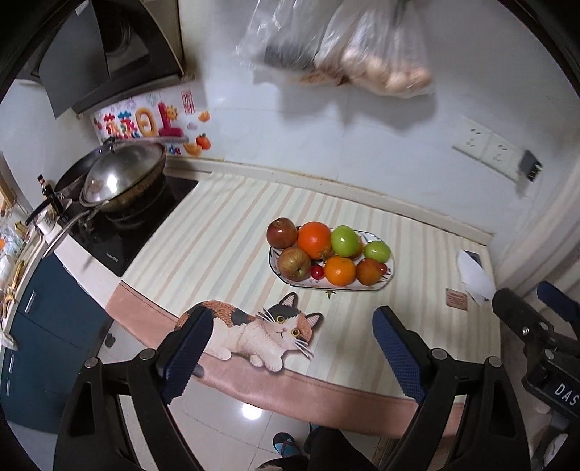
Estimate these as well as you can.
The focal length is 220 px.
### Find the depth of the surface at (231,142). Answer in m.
Roughly 0.602 metres.

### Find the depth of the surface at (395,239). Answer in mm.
531 millimetres, roughly.

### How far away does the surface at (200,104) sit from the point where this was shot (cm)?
It's roughly 51.7 centimetres from the lens.

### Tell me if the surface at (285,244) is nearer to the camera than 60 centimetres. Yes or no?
yes

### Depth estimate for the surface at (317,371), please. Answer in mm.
I'd estimate 347 millimetres.

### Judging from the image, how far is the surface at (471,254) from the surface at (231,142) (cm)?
They're about 79.4 centimetres apart.

